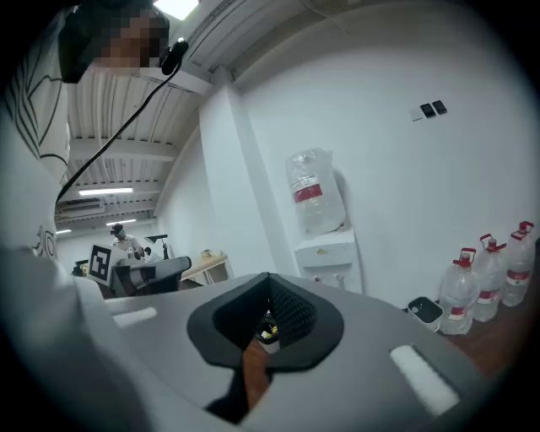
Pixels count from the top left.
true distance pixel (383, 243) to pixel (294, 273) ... 686 mm.
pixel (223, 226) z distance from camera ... 1115 mm.
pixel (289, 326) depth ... 71 mm.
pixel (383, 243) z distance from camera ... 630 mm.
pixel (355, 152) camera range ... 662 mm.
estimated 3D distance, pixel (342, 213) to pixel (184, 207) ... 2705 mm.
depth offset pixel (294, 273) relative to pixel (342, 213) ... 376 mm.
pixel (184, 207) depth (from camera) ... 2294 mm.
